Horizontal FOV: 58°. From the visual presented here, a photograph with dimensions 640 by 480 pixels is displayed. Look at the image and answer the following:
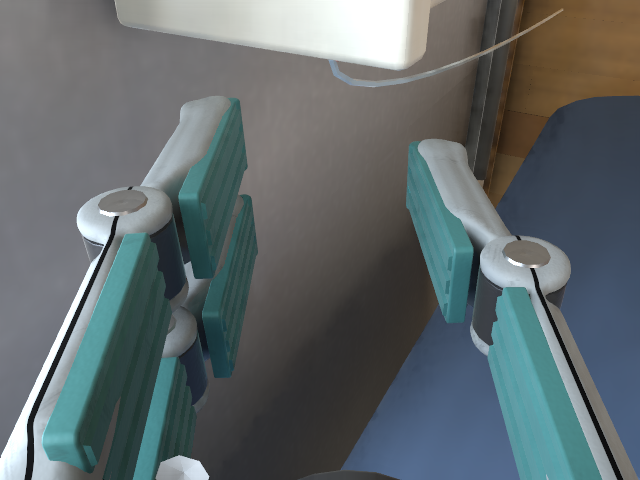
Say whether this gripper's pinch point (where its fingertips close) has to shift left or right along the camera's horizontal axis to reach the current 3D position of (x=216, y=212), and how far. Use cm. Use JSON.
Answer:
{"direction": "left", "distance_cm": 2.1}

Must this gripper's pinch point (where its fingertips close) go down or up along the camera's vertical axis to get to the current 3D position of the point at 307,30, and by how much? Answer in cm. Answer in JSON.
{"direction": "up", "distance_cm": 4.7}

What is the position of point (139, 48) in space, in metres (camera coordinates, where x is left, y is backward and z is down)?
(0.074, -0.236, -0.078)

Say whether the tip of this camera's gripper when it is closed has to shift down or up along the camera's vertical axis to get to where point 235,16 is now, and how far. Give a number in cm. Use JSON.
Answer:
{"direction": "up", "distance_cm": 5.4}

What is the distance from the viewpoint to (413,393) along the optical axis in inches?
11.18

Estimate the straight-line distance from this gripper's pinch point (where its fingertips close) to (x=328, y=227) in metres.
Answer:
0.321

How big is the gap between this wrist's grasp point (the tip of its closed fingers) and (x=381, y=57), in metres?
0.041

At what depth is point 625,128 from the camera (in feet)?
1.712

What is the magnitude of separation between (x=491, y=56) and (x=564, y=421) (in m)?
0.705

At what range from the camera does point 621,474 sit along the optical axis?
0.064 m

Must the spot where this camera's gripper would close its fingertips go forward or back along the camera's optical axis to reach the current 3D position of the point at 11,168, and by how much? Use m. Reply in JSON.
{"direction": "forward", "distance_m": 0.067}

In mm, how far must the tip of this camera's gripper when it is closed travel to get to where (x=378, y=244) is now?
444

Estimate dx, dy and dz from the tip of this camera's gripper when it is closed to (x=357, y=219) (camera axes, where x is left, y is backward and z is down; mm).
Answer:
(-31, -371, -12)

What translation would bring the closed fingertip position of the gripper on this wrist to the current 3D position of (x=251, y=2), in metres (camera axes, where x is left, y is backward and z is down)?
(0.020, -0.019, -0.056)

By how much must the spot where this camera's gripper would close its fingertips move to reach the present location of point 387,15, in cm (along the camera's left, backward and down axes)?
(-1.4, -0.2, -4.6)

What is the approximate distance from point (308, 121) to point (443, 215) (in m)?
0.277

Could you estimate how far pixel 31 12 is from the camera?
19.1 cm

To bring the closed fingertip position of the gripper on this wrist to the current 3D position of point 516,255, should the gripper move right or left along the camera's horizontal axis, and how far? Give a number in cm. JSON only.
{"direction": "right", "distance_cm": 3.1}

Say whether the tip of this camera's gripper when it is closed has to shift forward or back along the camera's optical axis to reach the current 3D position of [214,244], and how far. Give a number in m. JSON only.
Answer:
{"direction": "back", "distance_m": 0.026}

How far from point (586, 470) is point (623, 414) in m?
0.217
